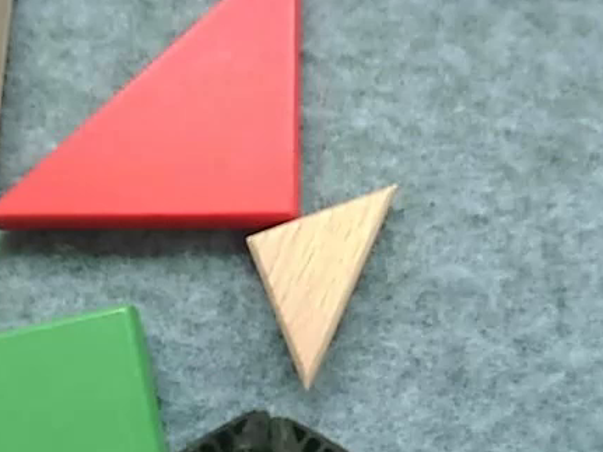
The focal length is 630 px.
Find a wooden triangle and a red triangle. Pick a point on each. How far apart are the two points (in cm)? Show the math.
Wooden triangle: pixel (312, 256), depth ~ 13.1 cm
Red triangle: pixel (193, 147), depth ~ 13.6 cm
Gap across the image ~ 3.5 cm
Depth gap = 13.6 - 13.1 = 0.5 cm
Distance = sqrt(gap across the image**2 + depth gap**2) = sqrt(3.5**2 + 0.5**2) = 3.5 cm
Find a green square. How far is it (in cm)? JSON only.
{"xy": [63, 389], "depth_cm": 12.8}
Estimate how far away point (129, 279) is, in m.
0.141
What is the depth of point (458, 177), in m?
0.145
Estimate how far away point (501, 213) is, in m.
0.144
